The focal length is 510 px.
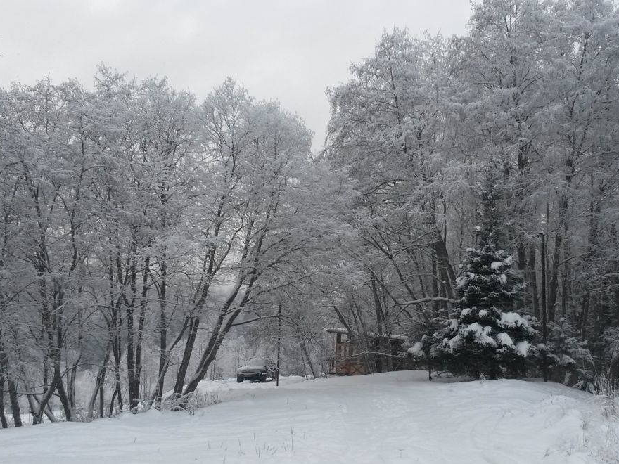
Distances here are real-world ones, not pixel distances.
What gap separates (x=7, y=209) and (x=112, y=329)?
370 centimetres

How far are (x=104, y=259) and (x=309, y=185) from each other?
5.25m

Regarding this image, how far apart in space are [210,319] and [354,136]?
7365mm

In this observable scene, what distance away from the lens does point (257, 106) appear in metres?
13.1

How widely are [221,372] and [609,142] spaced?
4248 centimetres

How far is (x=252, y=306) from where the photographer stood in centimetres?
1245

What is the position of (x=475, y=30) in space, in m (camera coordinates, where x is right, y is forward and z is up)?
(4.97, 14.87, 6.02)

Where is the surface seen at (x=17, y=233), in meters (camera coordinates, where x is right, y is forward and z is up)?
(-6.40, 11.68, -0.02)

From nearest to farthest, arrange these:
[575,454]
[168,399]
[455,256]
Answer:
1. [575,454]
2. [168,399]
3. [455,256]

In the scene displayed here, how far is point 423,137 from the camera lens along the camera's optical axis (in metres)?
15.1

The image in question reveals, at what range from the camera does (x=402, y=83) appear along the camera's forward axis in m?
15.3

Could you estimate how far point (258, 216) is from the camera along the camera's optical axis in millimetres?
12119

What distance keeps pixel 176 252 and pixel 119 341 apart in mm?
3809

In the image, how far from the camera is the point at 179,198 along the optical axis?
12.1 m

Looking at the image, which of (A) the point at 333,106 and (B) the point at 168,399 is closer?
(B) the point at 168,399

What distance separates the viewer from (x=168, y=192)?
11962 millimetres

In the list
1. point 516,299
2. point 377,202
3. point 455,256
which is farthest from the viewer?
point 455,256

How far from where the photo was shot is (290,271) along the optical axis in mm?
12457

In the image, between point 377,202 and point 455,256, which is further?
point 455,256

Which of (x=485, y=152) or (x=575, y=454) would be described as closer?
(x=575, y=454)

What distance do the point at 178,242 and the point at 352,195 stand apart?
488 centimetres

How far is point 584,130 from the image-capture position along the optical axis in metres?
13.8

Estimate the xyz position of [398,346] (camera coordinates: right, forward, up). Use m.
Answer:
(3.32, 18.71, -4.25)
